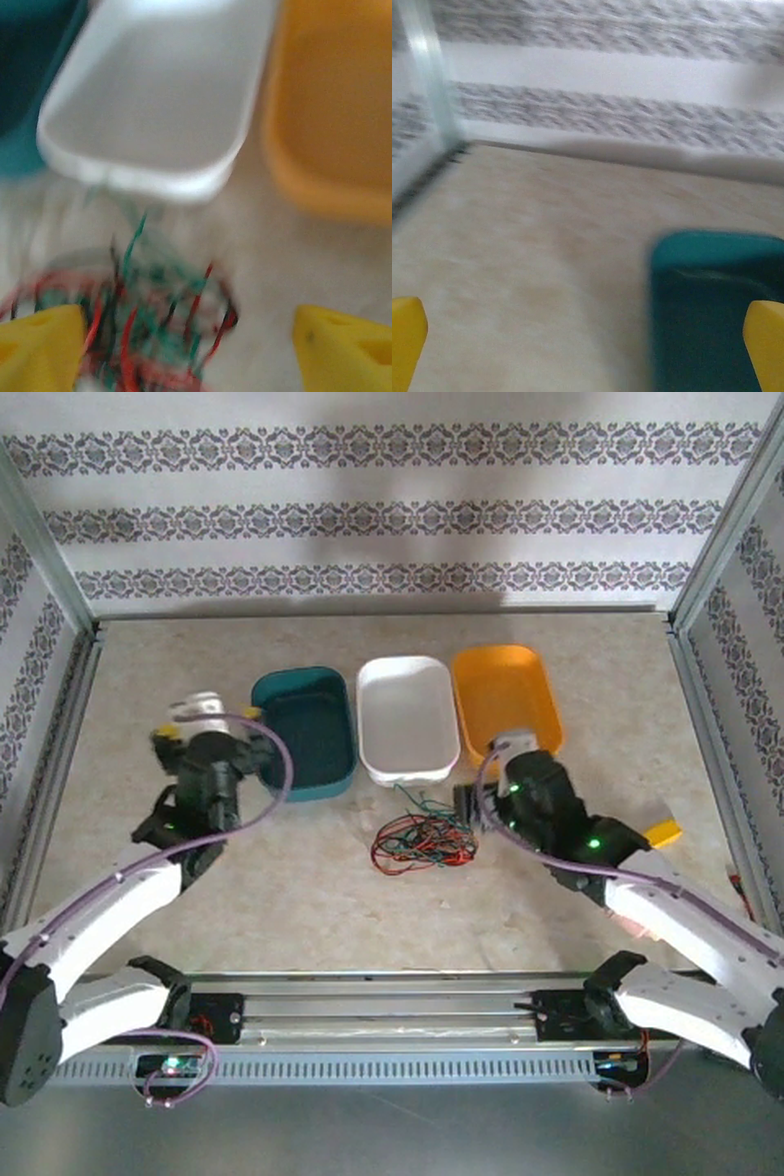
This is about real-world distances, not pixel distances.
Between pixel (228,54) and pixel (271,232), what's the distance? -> About 7.9 inches.
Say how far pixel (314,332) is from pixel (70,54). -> About 11.5 inches.
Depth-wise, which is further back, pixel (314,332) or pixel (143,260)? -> Pixel (143,260).
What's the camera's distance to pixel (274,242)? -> About 10.1 inches.
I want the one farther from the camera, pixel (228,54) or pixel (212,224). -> Pixel (228,54).
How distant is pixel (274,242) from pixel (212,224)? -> About 2.0 inches.
